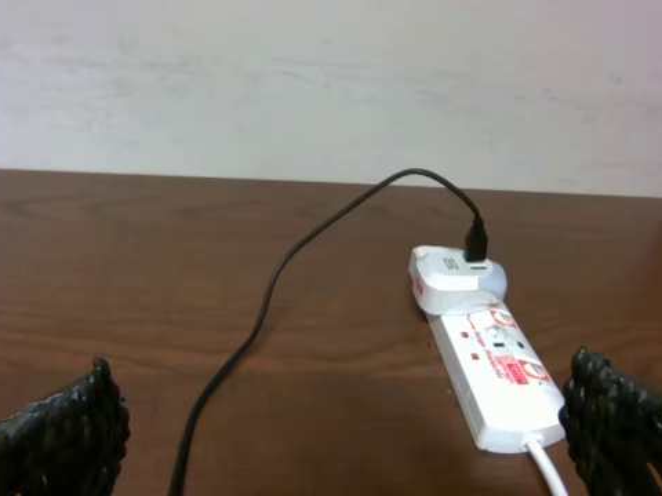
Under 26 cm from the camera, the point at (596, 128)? No.
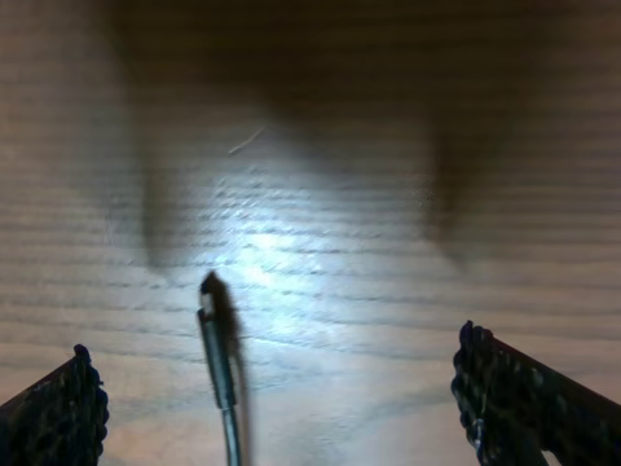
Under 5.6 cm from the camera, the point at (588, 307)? No.
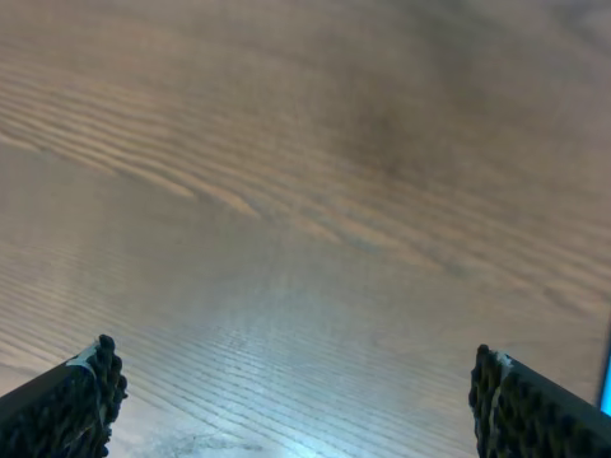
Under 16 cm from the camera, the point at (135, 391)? No.
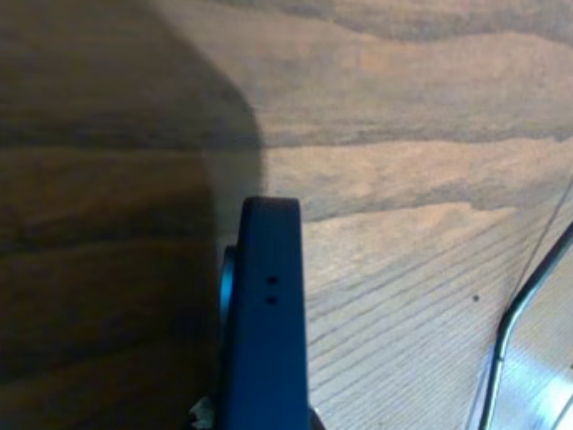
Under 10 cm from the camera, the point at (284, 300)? Yes.
